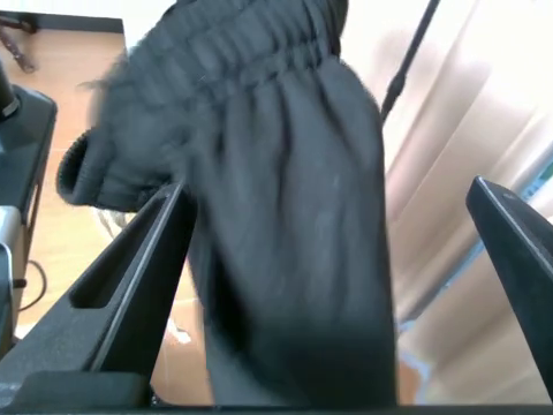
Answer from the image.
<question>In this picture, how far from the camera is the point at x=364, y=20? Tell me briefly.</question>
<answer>It's 135.9 centimetres away.</answer>
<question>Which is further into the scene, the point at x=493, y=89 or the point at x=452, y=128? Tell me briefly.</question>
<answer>The point at x=452, y=128 is farther.</answer>
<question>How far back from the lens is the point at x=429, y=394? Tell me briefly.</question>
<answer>It's about 117.5 centimetres away.</answer>
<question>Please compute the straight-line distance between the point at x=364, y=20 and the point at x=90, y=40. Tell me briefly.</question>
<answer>About 186.2 centimetres.</answer>
